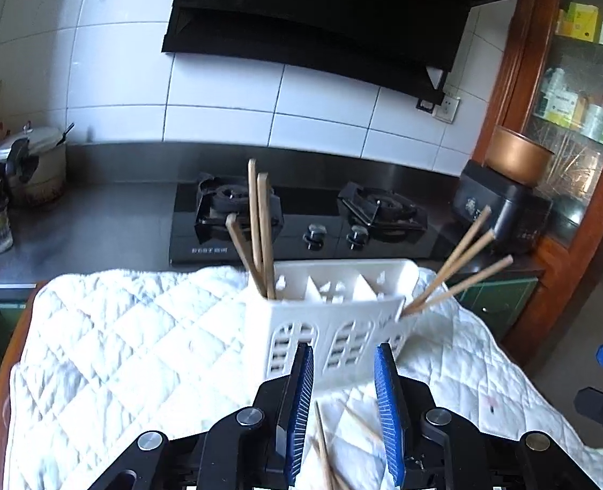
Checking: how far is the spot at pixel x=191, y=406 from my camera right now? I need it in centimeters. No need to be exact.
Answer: 31 centimeters
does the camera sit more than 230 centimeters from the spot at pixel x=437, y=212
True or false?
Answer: False
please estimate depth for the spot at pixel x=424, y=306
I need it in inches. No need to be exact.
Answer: 14 inches
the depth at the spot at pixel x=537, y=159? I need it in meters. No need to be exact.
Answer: 0.78 meters
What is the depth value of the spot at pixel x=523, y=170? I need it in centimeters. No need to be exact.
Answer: 82 centimeters
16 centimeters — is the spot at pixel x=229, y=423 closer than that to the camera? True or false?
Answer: True
